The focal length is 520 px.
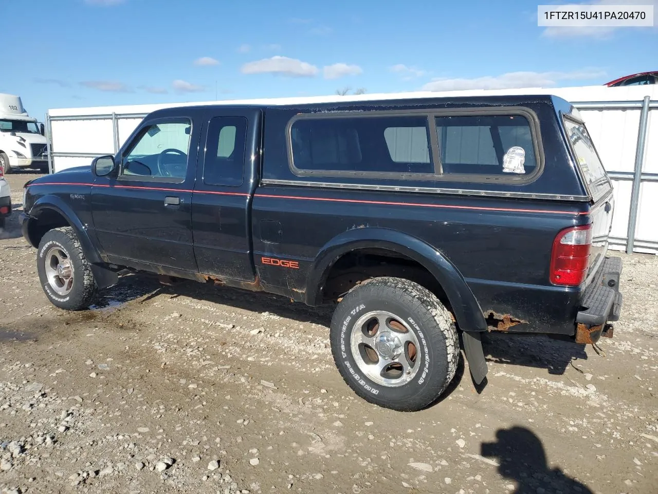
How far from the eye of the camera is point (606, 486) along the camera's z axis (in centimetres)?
269

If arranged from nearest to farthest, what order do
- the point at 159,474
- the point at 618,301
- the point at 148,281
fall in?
1. the point at 159,474
2. the point at 618,301
3. the point at 148,281

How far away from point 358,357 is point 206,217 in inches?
63.3

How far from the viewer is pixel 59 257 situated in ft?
17.2

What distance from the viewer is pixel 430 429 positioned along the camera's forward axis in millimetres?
3209

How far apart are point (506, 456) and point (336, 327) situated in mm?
1293

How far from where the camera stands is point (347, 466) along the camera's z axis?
2.83m

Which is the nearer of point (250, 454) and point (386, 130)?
point (250, 454)

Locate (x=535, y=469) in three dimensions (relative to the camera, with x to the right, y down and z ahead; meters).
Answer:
(1.12, 1.21, 2.82)

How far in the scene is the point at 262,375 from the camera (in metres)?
3.93

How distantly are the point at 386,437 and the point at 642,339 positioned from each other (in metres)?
2.93

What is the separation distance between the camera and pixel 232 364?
4117 mm

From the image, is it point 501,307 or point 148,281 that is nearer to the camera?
point 501,307

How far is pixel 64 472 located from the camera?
2.74 m

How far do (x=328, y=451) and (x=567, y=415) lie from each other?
161 cm

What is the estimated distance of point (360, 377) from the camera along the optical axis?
3.48 meters

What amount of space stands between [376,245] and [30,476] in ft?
7.51

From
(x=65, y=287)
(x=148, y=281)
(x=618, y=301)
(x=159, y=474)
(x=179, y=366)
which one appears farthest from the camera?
(x=148, y=281)

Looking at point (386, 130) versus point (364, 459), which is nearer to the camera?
point (364, 459)

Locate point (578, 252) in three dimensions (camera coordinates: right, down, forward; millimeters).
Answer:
(1336, 29, 2781)

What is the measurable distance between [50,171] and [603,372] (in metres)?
16.5

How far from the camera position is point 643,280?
663cm

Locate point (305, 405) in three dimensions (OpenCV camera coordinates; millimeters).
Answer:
(-157, 1063, 3480)
